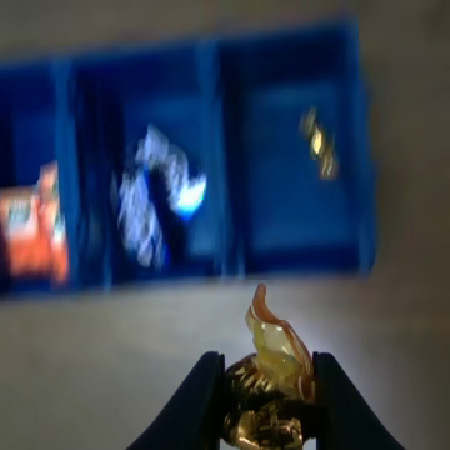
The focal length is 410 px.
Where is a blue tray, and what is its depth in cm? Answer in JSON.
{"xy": [226, 89], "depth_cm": 28.9}
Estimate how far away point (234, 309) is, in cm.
34.1
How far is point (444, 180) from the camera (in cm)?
33.5
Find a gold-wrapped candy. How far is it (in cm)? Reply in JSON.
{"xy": [271, 406], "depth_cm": 8.2}
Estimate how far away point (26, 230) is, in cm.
32.8
